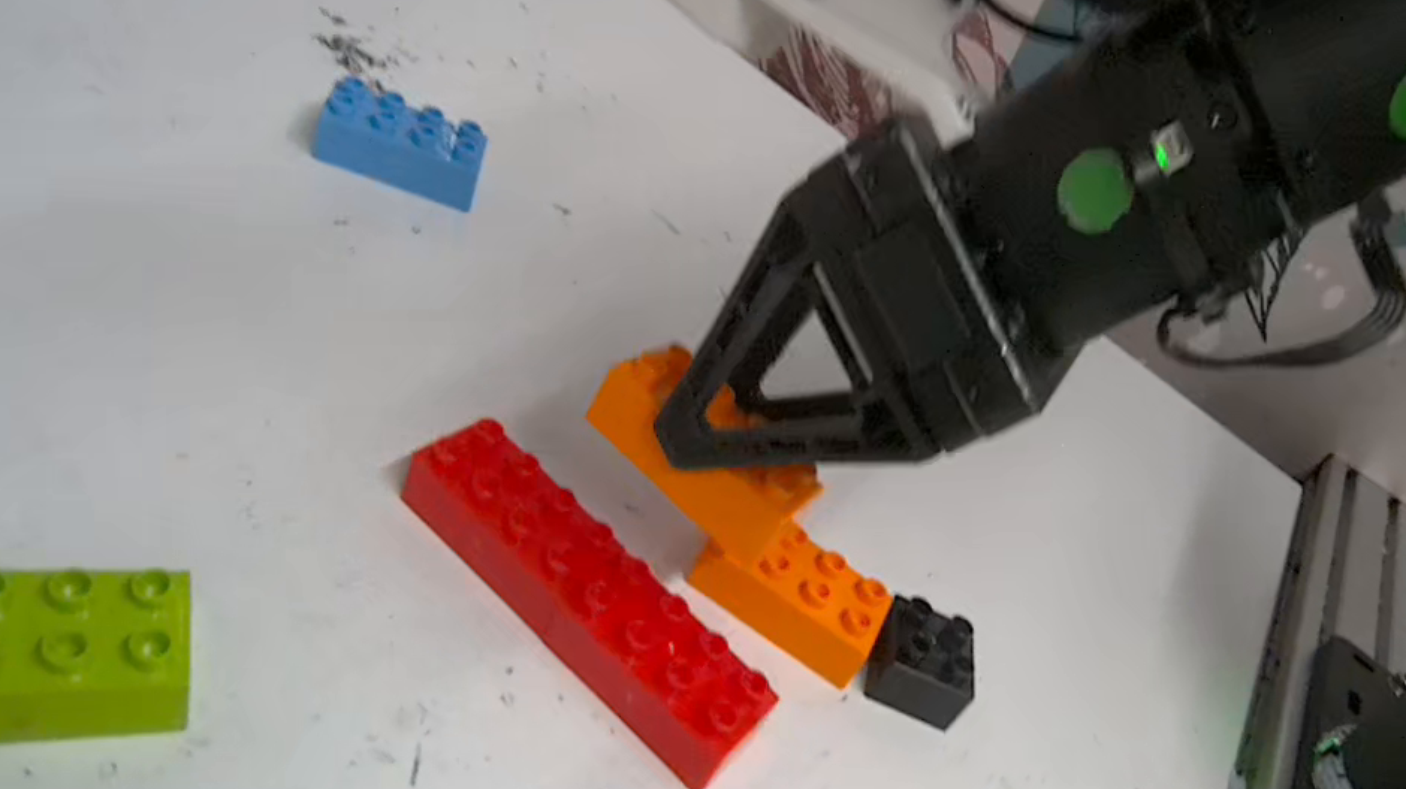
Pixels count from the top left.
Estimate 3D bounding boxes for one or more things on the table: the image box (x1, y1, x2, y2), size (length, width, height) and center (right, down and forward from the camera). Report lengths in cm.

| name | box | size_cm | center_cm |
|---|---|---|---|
| black toy brick | [863, 596, 974, 729] | [3.5, 2.6, 2.2] | [7.3, 8.9, 33.2] |

